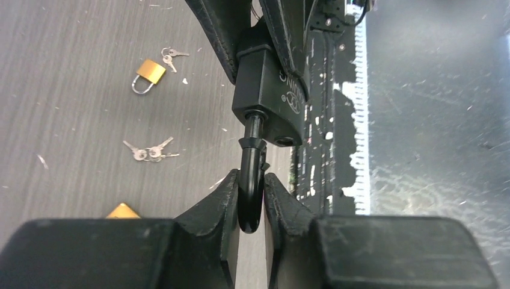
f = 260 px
### How much more must the gripper move forward for its fingers to be level with the key near (139, 153) (cm)? Digits only.
16.5

### Should the TCP slide left or right to align with the key near (139, 153)?
left

### In which lateral direction, left or right, does the brass padlock near (151, 70) sit relative to the gripper?
left

### How far must the jaws travel forward to reach the level of the brass padlock near (151, 70) (cm)? Digits only.
28.0

